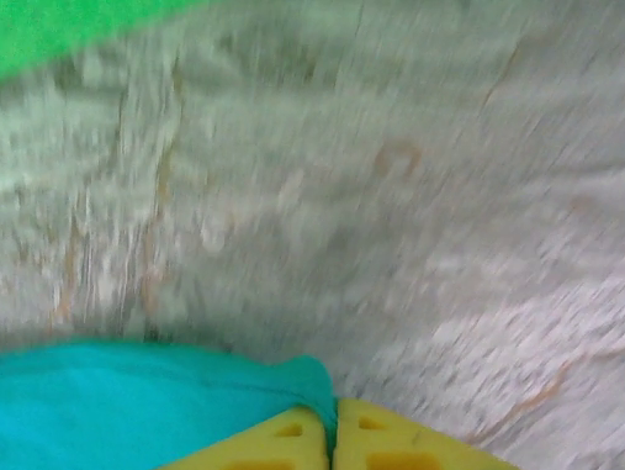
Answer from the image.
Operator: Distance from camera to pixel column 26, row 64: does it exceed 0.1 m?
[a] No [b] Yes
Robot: [b]
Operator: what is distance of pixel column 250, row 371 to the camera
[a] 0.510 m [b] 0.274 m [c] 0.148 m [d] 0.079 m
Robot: [c]
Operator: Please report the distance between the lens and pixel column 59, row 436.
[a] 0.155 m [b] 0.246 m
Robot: [a]
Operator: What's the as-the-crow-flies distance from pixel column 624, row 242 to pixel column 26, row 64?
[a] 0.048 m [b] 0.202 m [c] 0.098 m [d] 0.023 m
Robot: [b]
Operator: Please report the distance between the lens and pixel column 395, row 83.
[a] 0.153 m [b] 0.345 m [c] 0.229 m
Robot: [a]
